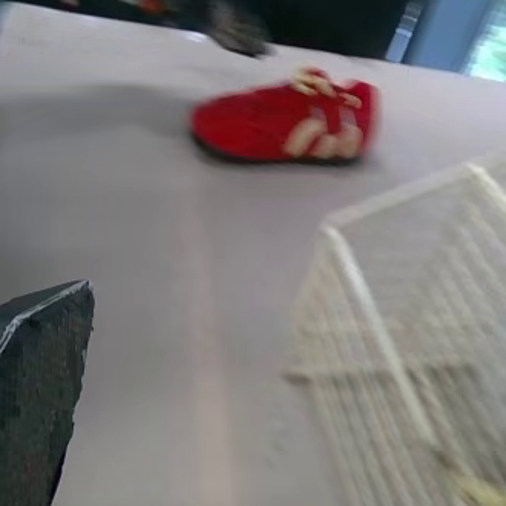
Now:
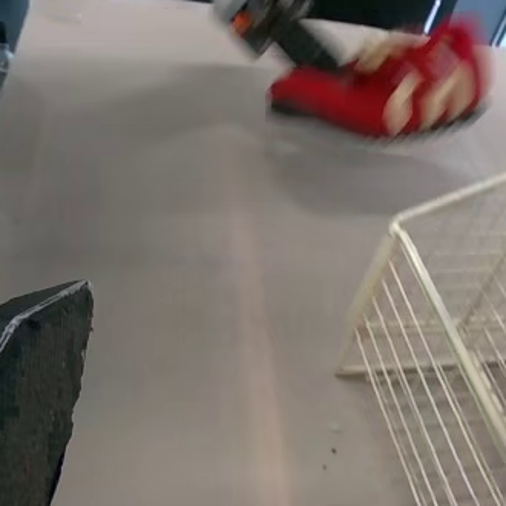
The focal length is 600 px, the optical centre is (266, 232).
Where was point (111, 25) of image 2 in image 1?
[77, 48]
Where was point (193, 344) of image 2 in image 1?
[145, 349]
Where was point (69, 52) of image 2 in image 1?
[35, 74]
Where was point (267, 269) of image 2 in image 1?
[220, 278]
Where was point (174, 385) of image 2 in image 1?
[123, 387]
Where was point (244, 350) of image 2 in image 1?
[194, 354]
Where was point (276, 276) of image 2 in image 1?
[228, 286]
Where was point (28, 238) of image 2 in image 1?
out of view
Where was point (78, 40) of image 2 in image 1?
[45, 62]
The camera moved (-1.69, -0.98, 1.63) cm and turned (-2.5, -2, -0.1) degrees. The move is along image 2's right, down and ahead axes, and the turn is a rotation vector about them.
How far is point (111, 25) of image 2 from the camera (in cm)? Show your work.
Same point in image 1: (77, 48)
Lens distortion: small
Corrected for the turn = (77, 48) rotated by (2.5, 2, 0.1) degrees = (98, 21)
Disparity in x = 98 - 111 = -13 px
Pixels from centre = 98 - 266 = -168 px
Depth = (focal length × move right - pixels from centre × move ahead) / disparity = (600 × (-1.69) - (-168) × 1.63) / (-13) = (-1014 - (-273.84)) / (-13) = -740.16 / (-13) = 56.9 cm
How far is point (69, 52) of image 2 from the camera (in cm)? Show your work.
Same point in image 1: (35, 74)
Lens distortion: small
Corrected for the turn = (35, 74) rotated by (2.5, 2, 0.1) degrees = (56, 47)
Disparity in x = 56 - 69 = -13 px
Pixels from centre = 56 - 266 = -210 px
Depth = (focal length × move right - pixels from centre × move ahead) / disparity = (600 × (-1.69) - (-210) × 1.63) / (-13) = (-1014 - (-342.3)) / (-13) = -671.7 / (-13) = 51.7 cm
